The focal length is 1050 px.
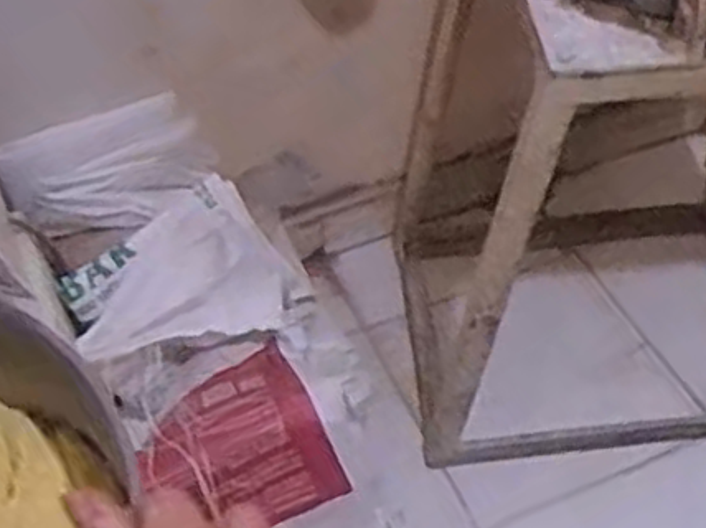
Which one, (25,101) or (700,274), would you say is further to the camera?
(700,274)

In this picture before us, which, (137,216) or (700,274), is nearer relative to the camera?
(137,216)

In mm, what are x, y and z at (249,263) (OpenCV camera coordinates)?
(-126, -1, 1304)

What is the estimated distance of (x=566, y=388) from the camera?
1788 millimetres

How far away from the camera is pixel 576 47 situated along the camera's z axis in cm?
110.1

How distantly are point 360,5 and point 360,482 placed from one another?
69.5cm

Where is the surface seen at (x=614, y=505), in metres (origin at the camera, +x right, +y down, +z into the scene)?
(0.376, 0.348, 1.514)

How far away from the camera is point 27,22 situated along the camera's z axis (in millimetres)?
1288

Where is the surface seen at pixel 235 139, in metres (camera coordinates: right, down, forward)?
(-0.180, -0.191, 1.618)

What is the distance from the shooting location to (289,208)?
1776mm

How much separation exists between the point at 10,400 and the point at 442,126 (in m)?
1.06

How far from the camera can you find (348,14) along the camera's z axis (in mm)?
1572

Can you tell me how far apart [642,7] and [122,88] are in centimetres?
72.7

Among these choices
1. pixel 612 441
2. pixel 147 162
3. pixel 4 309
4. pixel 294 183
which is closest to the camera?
pixel 4 309

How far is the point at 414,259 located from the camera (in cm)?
187.9

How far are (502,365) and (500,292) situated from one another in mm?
551

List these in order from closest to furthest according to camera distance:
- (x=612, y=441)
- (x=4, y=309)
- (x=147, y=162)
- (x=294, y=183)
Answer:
(x=4, y=309), (x=147, y=162), (x=612, y=441), (x=294, y=183)

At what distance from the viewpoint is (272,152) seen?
1.68 metres

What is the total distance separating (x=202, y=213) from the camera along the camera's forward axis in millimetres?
1316

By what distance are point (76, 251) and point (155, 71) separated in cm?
26.9

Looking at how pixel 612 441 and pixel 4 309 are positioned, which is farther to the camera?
pixel 612 441

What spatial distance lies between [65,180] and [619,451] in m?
0.89

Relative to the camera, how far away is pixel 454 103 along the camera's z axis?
1.70 meters
